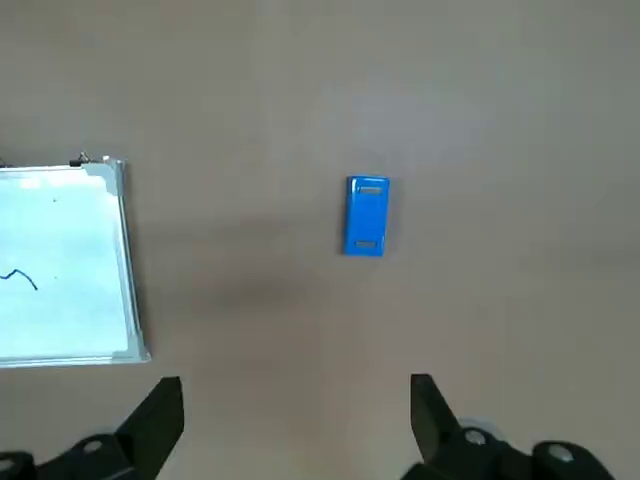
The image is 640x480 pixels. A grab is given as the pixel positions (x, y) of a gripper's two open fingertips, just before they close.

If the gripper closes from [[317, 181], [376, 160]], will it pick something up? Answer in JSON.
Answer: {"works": false, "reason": "slips"}

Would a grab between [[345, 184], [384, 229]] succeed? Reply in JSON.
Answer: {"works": false, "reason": "finger_hits_object"}

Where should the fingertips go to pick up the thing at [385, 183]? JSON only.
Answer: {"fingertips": [[338, 213], [391, 216]]}

